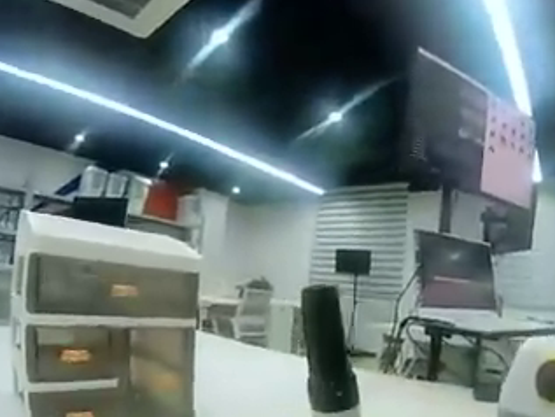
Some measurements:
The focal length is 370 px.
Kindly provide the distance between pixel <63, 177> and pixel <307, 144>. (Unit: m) 3.50
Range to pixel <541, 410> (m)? 0.13
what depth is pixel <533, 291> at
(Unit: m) 3.75
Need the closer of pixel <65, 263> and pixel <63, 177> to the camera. pixel <65, 263>
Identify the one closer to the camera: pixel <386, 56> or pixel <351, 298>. pixel <386, 56>
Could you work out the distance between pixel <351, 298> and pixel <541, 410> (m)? 5.37
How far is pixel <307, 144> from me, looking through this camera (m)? 4.65
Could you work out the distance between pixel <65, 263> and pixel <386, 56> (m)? 2.94
